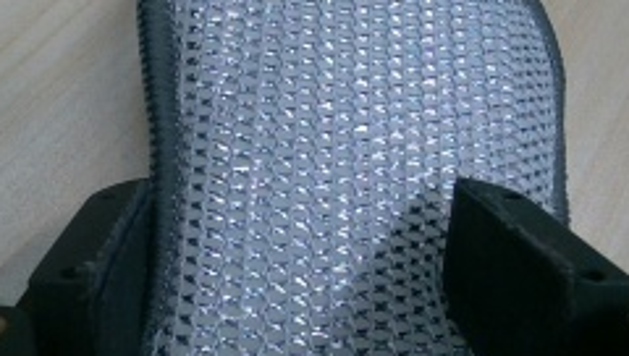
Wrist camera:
- the depth at pixel (310,268) in meters? A rough figure will do. Leave out the unit.
= 0.09
- What's the camera depth reading for pixel (260,179) in meters? A rough figure will do. Leave out the unit.
= 0.09
- Estimate how far from the lens pixel (596,71) is. Give it in meters. A rough figure will do. Leave out the unit.
= 0.16
- camera to pixel (376,304) longer than camera to pixel (598,100)?
= no
- Range to pixel (583,302) in meters? A rough figure will do. Leave out the unit.
= 0.07
- What's the distance to pixel (213,260) from the camera position in meters? A rough figure will do. Leave out the unit.
= 0.08
